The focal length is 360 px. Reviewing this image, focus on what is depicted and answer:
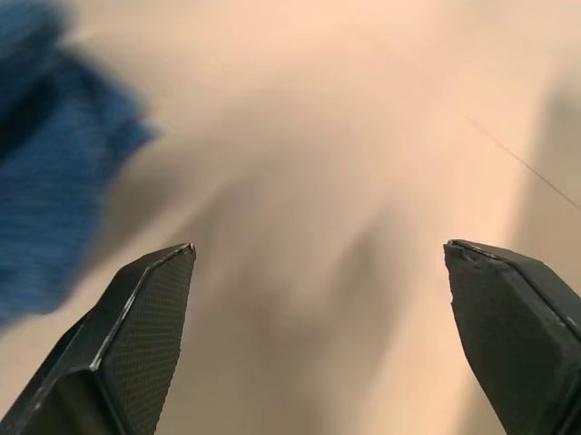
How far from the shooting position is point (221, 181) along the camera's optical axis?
0.149 metres

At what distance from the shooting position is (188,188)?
14.2cm

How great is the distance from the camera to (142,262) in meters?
0.078

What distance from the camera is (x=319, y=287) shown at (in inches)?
5.54

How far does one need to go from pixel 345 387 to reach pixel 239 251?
0.062 metres

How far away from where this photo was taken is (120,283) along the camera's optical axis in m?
0.071

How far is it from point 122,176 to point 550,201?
0.760 ft

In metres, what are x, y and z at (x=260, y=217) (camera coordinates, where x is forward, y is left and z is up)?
(0.147, 0.011, 0.000)

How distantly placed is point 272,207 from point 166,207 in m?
0.043

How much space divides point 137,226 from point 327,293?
0.246 feet

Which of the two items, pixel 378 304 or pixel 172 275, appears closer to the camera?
pixel 172 275

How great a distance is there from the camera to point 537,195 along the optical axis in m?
0.210

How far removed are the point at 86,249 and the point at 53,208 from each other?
0.018 m

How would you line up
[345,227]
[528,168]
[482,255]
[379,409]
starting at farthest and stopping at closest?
[528,168]
[345,227]
[379,409]
[482,255]

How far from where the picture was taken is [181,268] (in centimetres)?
9.2

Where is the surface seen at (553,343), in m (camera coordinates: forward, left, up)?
(0.059, -0.045, -0.021)

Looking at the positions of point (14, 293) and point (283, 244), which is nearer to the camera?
point (14, 293)

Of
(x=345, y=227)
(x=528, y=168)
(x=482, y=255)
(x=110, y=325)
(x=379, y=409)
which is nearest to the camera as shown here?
(x=110, y=325)

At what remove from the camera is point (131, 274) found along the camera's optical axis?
74 mm

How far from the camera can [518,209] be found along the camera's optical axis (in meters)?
0.199

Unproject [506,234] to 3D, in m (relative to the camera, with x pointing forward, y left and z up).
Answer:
(0.186, -0.115, -0.009)

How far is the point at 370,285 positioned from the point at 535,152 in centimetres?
16.5

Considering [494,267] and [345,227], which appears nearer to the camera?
[494,267]
